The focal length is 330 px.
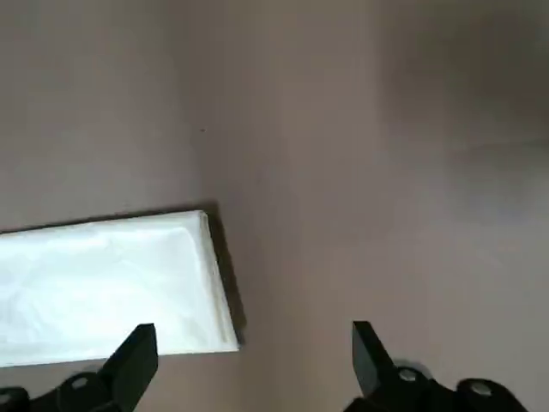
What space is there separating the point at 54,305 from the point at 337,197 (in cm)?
47.4

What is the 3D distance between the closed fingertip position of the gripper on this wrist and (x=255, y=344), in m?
0.396

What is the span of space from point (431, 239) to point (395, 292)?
9.1cm

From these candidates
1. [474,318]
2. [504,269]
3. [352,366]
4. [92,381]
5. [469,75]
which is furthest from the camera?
[352,366]

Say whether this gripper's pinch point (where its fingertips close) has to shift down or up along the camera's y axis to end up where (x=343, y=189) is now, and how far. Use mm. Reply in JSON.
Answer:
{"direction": "up", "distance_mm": 78}

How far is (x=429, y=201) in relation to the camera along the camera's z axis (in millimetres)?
414

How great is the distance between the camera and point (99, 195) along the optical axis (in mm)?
454

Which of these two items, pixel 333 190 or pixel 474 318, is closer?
pixel 333 190

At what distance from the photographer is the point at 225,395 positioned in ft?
1.834

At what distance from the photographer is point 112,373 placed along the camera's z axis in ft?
0.347

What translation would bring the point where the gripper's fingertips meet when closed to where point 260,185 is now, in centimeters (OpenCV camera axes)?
(-1.1, -8.2, 27.2)

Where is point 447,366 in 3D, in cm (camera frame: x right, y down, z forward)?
(25.9, 24.1, 49.7)

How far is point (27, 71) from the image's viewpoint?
0.405 m

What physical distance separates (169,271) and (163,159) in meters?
0.164

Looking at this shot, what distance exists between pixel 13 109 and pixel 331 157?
1.346 feet

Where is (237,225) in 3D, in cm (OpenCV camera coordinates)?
(-5.2, 2.4, 45.1)

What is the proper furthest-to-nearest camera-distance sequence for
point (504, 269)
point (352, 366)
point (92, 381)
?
1. point (352, 366)
2. point (504, 269)
3. point (92, 381)

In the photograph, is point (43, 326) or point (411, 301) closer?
point (411, 301)

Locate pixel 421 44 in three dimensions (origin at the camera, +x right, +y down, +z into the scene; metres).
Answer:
(0.157, -0.176, 0.355)

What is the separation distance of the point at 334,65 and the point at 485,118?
183mm

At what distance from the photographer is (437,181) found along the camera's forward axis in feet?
1.327

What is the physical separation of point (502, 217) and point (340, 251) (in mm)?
205

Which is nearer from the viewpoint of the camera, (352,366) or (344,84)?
(344,84)

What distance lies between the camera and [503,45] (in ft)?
1.144

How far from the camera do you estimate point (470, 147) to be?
38.7cm

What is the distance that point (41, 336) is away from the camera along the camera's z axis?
0.550m

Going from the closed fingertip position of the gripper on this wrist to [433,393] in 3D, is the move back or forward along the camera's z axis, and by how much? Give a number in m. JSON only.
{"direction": "back", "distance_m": 0.064}
